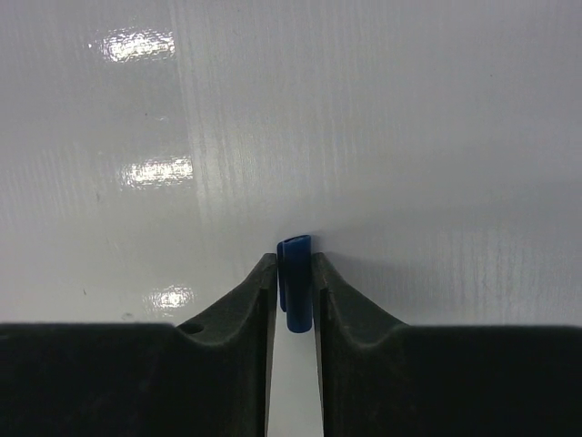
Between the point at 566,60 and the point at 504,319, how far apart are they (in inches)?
3.78

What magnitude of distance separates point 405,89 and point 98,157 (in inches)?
4.98

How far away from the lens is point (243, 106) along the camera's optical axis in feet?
0.446

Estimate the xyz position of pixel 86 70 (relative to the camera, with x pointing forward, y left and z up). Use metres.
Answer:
(0.142, 0.084, 0.061)

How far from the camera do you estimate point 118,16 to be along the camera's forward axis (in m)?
0.134

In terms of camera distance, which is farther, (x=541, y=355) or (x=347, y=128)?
(x=347, y=128)

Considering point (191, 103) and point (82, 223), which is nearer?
point (191, 103)

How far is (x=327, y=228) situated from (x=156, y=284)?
0.270ft

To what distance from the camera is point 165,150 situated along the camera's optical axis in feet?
0.476

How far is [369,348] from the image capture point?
0.044m

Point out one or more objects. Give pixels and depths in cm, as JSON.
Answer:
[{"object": "blue cap", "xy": [295, 285], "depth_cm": 14.4}]

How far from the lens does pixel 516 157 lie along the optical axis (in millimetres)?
127

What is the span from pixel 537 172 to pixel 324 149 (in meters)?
0.077

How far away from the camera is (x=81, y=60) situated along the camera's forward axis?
0.141m

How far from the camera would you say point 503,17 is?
116 mm

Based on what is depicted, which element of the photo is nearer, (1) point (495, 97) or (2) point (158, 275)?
(1) point (495, 97)

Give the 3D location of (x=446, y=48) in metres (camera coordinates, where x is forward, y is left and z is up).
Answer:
(0.121, -0.051, 0.060)

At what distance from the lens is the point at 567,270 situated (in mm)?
134
